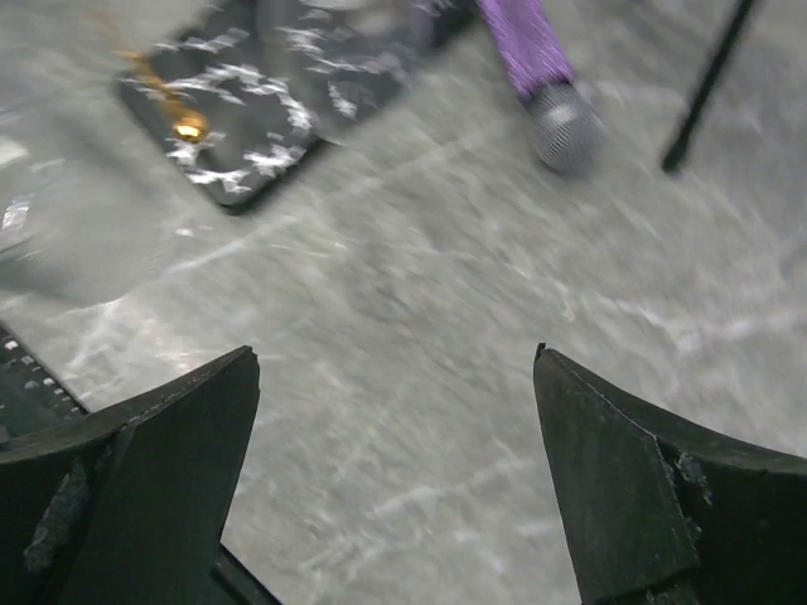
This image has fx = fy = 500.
* **lateral correction for the black tripod at (673, 158):** right
* **the black tripod at (673, 158) approach depth from the fingertips:** 24.4 centimetres
* **fingertip advance needed to reach the purple microphone at (568, 131):** 22.9 centimetres
